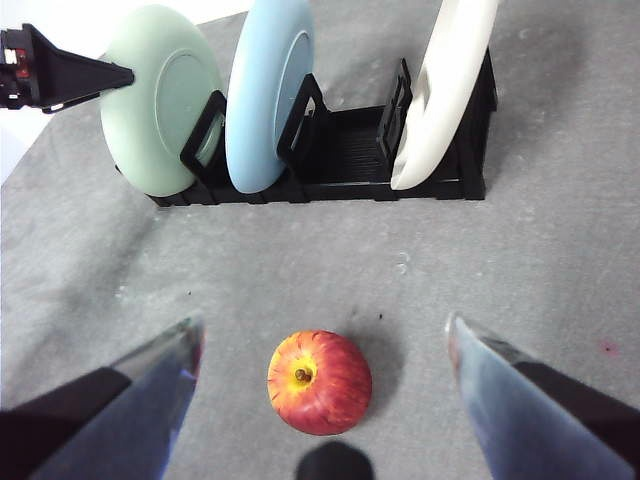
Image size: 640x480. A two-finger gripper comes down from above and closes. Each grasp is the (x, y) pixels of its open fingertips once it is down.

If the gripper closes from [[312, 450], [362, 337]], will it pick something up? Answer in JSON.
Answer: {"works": true}

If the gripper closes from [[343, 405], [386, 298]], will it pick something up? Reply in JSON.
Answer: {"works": false, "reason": "finger_hits_object"}

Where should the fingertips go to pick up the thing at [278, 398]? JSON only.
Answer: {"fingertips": [[290, 444], [356, 330]]}

